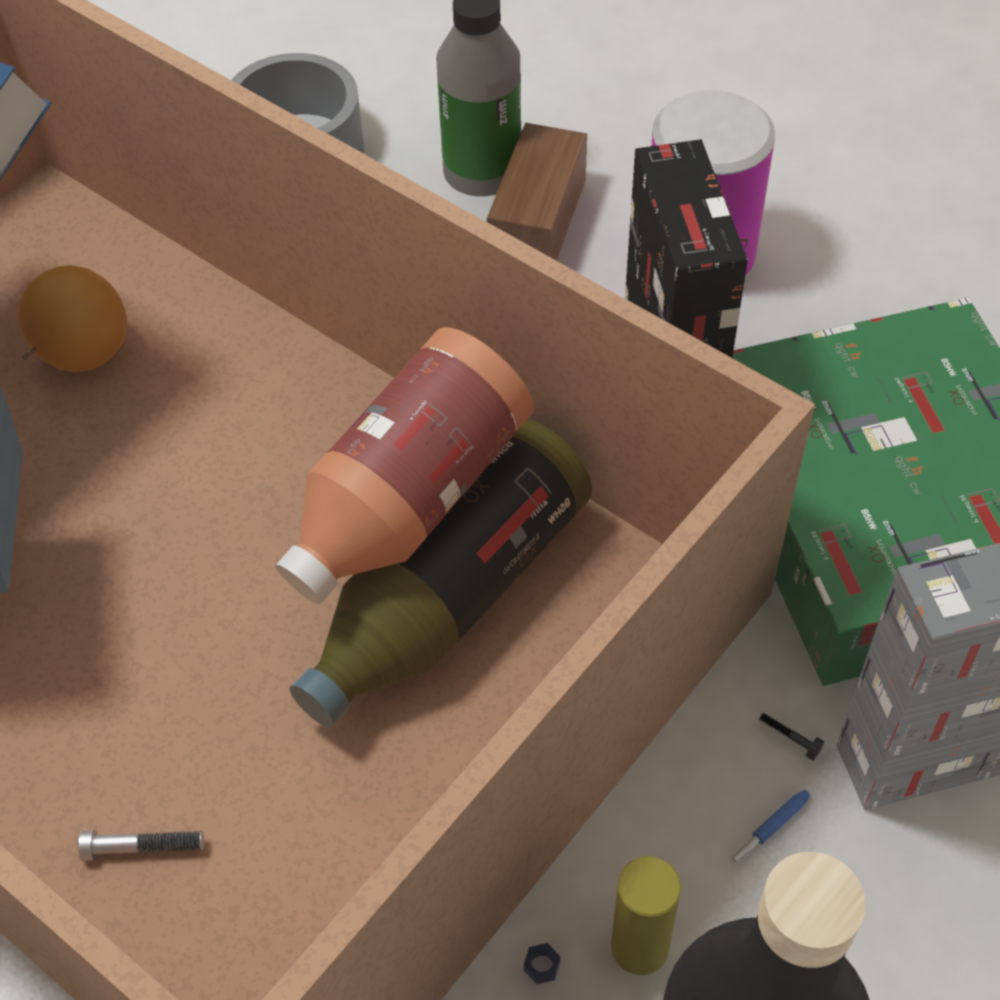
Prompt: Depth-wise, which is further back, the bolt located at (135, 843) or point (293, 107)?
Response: point (293, 107)

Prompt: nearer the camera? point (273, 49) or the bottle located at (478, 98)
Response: bottle located at (478, 98)

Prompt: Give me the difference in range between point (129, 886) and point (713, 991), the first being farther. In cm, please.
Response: 25.4

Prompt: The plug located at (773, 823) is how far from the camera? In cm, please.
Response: 80.0

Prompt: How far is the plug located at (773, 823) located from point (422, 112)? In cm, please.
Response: 58.4

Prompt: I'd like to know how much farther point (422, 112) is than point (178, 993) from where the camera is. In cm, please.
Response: 37.0

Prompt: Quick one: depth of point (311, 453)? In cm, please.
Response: 94.9

